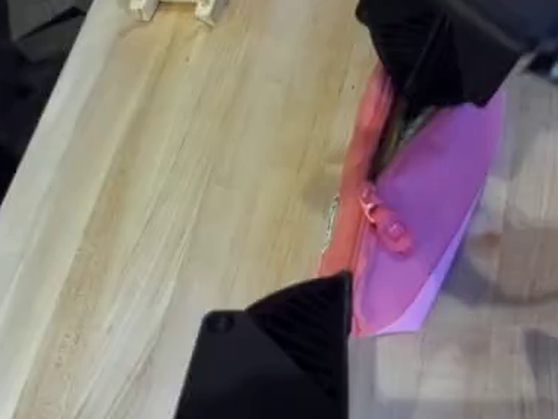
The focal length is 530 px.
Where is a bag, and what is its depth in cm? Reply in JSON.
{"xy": [403, 214], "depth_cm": 30.5}
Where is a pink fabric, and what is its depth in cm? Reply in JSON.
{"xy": [429, 188], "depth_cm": 31.5}
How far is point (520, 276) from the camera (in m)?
0.357
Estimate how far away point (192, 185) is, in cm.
42.5
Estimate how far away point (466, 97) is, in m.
0.278
